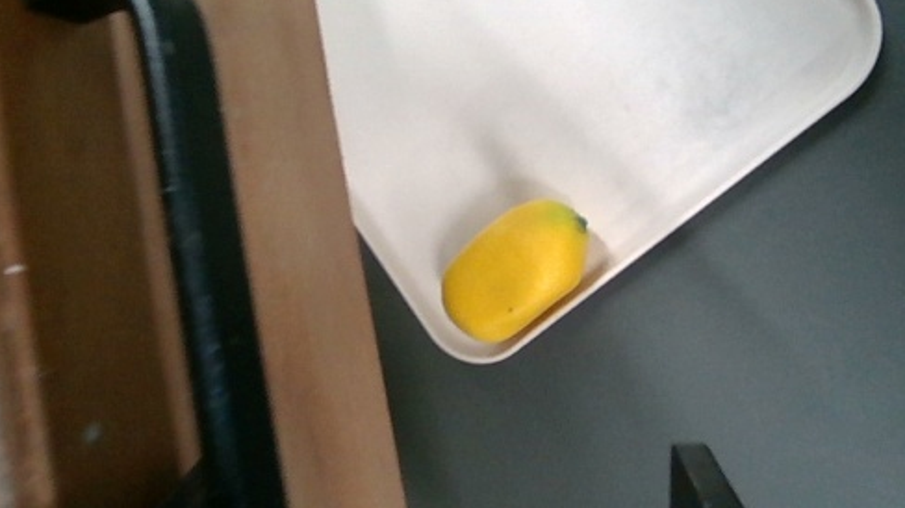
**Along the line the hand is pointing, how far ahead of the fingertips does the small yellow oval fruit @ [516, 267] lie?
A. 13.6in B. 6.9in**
B

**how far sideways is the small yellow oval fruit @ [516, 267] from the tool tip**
0.7in to the right

